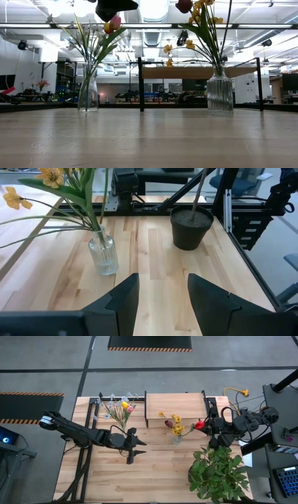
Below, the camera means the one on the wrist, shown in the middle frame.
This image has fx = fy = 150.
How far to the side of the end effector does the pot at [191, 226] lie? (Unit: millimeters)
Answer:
About 95 mm to the right, I think.
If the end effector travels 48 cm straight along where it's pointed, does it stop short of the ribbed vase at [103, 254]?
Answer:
no
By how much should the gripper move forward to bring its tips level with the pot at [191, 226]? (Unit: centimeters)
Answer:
Close to 29.7 cm.
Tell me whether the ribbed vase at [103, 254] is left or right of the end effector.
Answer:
Should be left.
